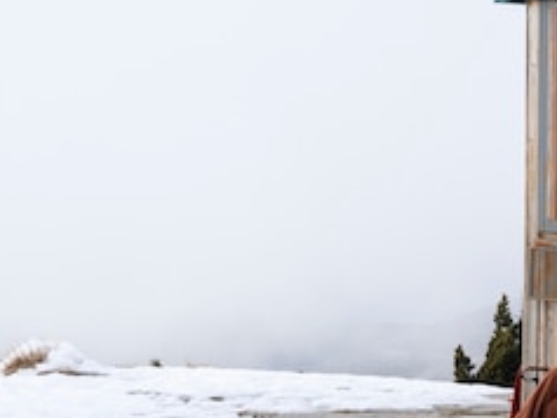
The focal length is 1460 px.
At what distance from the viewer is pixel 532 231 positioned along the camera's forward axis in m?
10.3

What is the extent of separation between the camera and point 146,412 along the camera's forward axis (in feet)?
44.4

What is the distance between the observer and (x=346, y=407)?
1383 centimetres

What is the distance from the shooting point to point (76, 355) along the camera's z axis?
58.8ft

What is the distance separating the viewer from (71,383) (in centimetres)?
1602

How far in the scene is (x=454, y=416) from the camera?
1300 cm

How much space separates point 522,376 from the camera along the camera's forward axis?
9858mm

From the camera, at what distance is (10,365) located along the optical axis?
18036 mm
